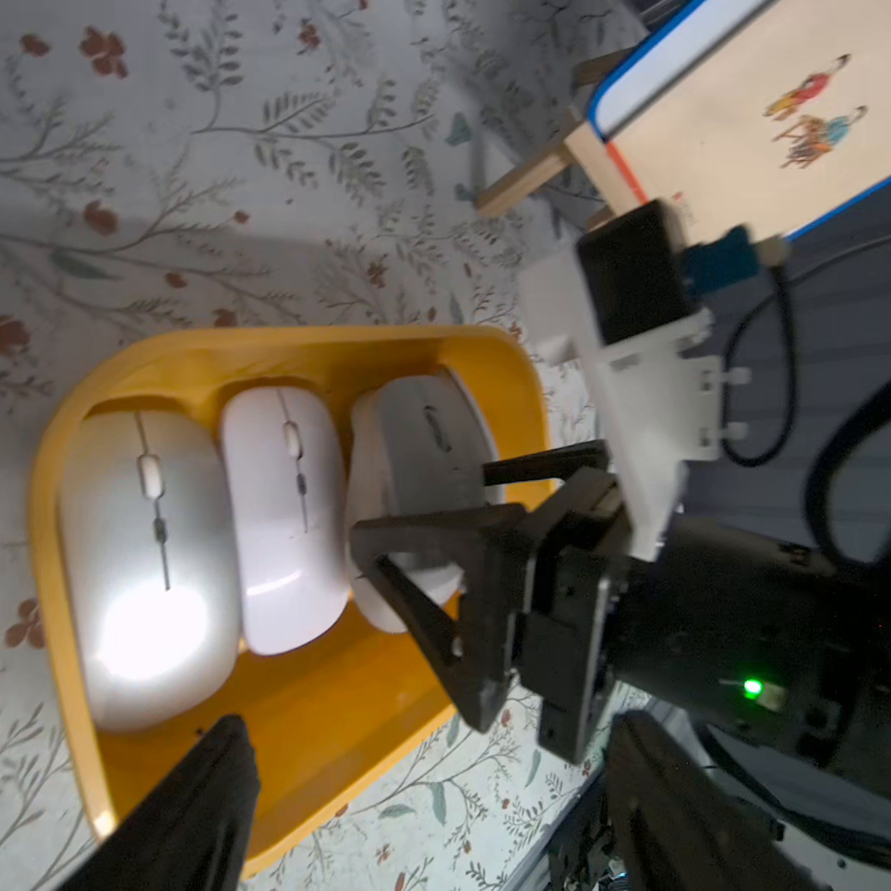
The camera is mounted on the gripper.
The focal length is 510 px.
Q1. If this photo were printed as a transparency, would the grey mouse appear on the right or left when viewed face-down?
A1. right

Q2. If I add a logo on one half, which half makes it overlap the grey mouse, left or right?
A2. left

